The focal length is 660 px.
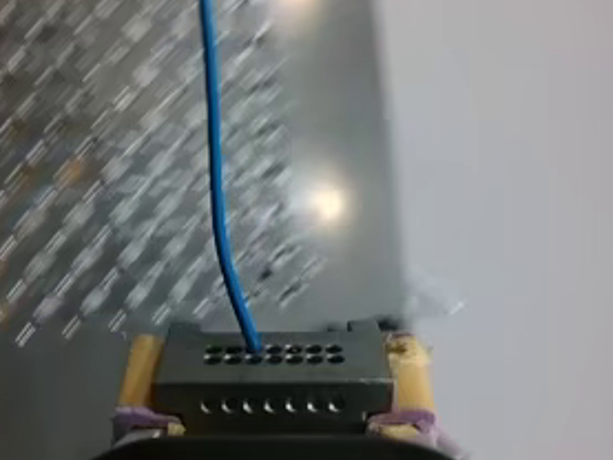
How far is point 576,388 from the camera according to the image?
0.41 metres

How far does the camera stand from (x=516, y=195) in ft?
1.24

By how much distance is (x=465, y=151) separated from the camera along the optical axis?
364 millimetres

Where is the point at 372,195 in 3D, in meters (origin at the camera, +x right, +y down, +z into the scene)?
(0.032, -0.017, 0.329)

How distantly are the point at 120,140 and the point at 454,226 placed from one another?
18.3cm

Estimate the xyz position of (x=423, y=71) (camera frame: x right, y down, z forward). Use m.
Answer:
(0.060, -0.081, 0.350)

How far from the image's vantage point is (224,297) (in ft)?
1.02

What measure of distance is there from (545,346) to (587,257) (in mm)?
57

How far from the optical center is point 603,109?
1.270 feet

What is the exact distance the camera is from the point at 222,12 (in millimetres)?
300

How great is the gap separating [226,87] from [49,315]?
129mm

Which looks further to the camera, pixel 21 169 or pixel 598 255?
pixel 598 255

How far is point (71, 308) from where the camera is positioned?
293 millimetres

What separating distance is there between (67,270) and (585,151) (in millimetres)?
286

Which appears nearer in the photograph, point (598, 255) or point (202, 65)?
point (202, 65)

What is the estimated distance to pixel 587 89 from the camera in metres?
0.38

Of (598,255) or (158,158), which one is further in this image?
(598,255)
